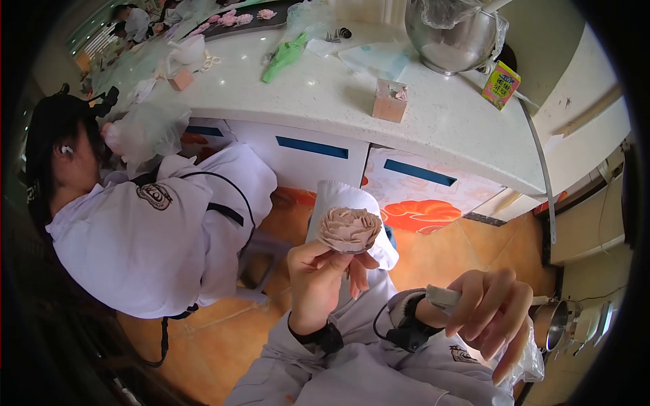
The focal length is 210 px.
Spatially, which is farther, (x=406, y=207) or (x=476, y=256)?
(x=476, y=256)

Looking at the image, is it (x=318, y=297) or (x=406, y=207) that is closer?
(x=318, y=297)

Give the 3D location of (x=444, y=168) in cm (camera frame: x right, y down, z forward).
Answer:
(32.2, -7.7, 47.4)

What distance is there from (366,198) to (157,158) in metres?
0.43

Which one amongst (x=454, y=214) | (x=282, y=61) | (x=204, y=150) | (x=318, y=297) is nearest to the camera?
(x=318, y=297)

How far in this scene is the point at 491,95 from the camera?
0.32 metres

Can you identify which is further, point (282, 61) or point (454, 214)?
point (454, 214)

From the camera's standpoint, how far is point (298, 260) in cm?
21.8

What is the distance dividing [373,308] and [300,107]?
1.442ft

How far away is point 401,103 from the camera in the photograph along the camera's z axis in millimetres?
279

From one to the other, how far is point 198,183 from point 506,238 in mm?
1546

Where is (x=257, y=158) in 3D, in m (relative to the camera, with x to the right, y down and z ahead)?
(-0.223, -0.136, 0.699)

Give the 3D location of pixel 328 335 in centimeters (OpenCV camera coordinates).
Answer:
(1.2, 21.6, 27.4)

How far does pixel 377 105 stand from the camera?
11.76 inches

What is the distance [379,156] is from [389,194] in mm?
235

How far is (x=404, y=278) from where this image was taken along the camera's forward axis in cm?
97.6

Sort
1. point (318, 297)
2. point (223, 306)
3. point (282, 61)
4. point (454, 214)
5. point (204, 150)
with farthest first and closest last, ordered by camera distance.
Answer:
point (223, 306), point (204, 150), point (454, 214), point (282, 61), point (318, 297)

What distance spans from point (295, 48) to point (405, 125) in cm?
30.7

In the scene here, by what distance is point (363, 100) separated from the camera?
339mm

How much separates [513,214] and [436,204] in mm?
680

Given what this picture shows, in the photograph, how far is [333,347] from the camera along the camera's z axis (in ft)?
0.94

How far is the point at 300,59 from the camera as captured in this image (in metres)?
0.40

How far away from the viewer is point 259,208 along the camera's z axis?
0.66 metres
